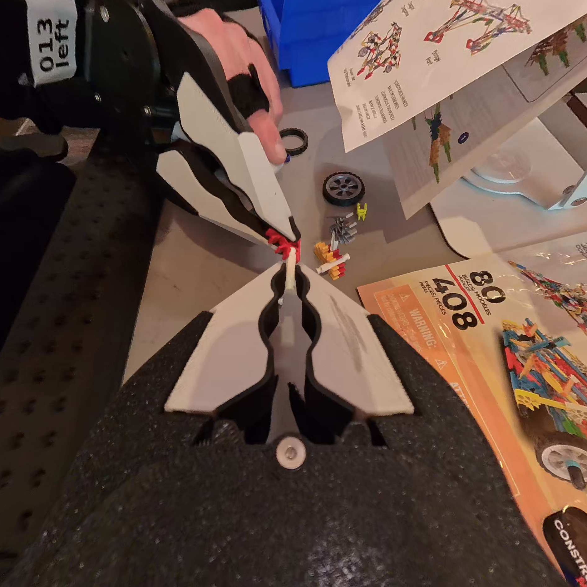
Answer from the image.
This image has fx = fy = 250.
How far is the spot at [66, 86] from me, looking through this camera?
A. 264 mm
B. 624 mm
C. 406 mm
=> A. 264 mm
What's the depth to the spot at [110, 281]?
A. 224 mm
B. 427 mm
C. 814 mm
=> A. 224 mm
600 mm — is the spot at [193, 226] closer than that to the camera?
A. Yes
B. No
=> A. Yes
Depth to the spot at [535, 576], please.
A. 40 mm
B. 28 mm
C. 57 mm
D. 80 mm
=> A. 40 mm
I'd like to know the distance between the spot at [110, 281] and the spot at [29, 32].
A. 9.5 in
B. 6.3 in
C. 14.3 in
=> B. 6.3 in
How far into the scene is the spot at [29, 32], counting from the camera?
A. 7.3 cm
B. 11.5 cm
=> B. 11.5 cm
